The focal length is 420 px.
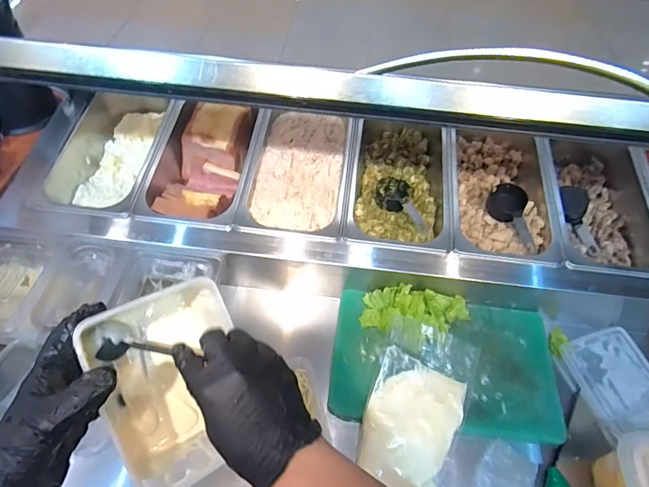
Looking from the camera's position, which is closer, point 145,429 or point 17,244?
point 145,429

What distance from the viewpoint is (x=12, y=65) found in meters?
0.502

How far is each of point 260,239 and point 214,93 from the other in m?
0.252

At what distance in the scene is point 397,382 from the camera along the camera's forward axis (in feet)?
1.962

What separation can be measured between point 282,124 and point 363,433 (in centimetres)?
56.2

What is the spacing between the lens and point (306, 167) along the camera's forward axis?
75.7 cm

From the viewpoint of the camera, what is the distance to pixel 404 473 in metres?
0.536

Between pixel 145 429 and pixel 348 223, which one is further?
pixel 348 223

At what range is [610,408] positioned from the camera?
2.085 ft

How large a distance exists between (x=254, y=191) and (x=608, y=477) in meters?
0.648

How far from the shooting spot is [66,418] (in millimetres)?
311

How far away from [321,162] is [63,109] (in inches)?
19.89

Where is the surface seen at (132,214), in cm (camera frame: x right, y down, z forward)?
(-31.1, -4.7, 68.9)

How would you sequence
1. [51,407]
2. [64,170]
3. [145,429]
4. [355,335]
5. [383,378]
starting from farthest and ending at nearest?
[64,170] → [355,335] → [383,378] → [145,429] → [51,407]

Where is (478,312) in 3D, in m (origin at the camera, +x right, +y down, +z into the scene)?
(0.253, 0.113, 0.697)

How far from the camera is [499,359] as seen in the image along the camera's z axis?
0.651m

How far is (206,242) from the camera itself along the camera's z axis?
26.76 inches

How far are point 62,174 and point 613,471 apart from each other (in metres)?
0.956

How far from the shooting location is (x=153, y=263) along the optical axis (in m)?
0.657

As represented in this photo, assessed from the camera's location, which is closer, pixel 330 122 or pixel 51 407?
pixel 51 407

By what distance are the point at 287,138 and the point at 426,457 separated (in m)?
0.566

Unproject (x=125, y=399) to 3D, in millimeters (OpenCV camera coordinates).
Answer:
(-201, 157, 428)

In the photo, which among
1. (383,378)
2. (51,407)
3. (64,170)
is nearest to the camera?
(51,407)
